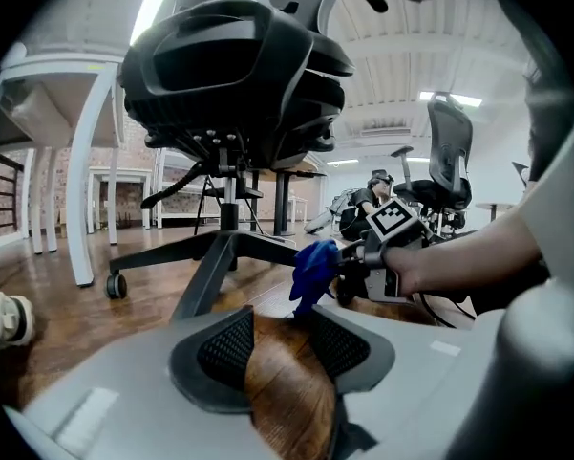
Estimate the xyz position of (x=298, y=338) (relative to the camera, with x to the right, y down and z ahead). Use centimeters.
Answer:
(2.2, 19.6, 22.4)

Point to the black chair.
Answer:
(237, 76)

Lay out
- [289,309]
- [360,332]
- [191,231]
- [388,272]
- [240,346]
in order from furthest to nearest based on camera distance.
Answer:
[191,231] → [289,309] → [388,272] → [240,346] → [360,332]

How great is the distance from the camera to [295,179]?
6.368 ft

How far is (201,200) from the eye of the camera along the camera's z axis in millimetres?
1020

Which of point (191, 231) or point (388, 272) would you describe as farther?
point (191, 231)

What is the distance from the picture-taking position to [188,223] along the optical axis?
2.210 metres

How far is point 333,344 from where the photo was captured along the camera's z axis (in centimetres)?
7.8

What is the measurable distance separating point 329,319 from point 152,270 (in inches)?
24.62

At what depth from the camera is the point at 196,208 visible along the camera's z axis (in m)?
2.445

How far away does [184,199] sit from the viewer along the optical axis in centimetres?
224.9

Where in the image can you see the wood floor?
[60, 316]

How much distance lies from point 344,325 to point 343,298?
13.14 inches

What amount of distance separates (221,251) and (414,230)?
328 mm

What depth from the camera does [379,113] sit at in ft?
8.989

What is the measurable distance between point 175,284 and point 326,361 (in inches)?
18.00

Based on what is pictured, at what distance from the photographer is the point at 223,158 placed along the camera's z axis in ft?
0.919

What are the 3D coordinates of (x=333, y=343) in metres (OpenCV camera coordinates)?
(0.032, 0.075, 0.078)

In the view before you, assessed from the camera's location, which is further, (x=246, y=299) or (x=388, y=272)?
(x=246, y=299)
